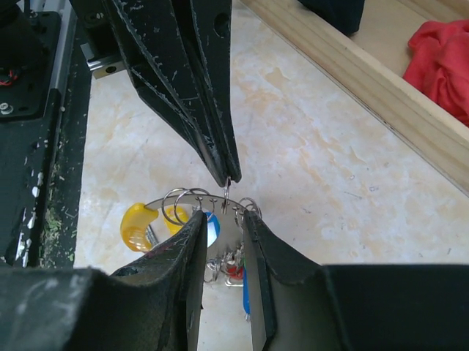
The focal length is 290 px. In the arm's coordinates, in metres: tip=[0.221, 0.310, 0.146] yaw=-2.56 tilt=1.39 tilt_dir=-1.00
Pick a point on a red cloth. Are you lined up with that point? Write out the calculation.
Red cloth: pixel (437, 71)
Where the gripper would land if lowered straight down: (221, 267)
Offset right in the picture ≈ 0.236 m
Offset up in the picture ≈ 0.206 m
Picture right, in the arm's axes = (cos(yaw), sin(yaw)) = (cos(-2.56), sin(-2.56)) = (-0.836, -0.549)
Picture up, in the arm's axes = (-sin(yaw), cos(yaw)) = (0.549, -0.836)
Move = offset right × picture right + offset up × picture up = 0.236 × (-0.836, -0.549) + 0.206 × (0.549, -0.836) = (-0.084, -0.302) m
Goal = tip + move = (0.221, 0.310) + (-0.084, -0.302) = (0.137, 0.008) m
Distance to move = √((-0.084)² + (-0.302)²) = 0.313 m
Lined up (within 0.02 m)? 0.313 ≥ 0.02, so no
